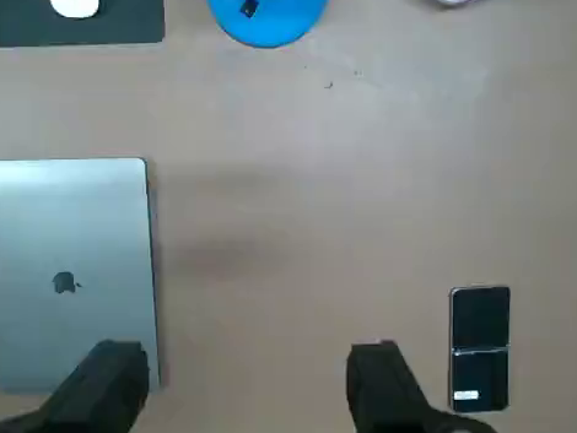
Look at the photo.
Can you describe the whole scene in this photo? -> The photo looks down on a tabletop with a closed silver laptop at the left and a black folding phone at the lower right. Along the top edge are part of a dark mat with a white object on it, a round blue object, and a sliver of something pale. Two dark gripper fingers reach in from the bottom edge.
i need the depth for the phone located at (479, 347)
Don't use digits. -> six hundred twenty-one millimetres
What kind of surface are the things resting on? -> A plain, brownish-beige tabletop
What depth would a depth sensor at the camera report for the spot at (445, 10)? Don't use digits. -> five hundred forty-five millimetres
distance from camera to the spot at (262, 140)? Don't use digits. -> five hundred sixty-seven millimetres
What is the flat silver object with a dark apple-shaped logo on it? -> It is a closed laptop.
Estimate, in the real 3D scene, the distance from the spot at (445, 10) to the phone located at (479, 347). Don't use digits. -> four hundred twenty-one millimetres
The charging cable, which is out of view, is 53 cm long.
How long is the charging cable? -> 53 cm
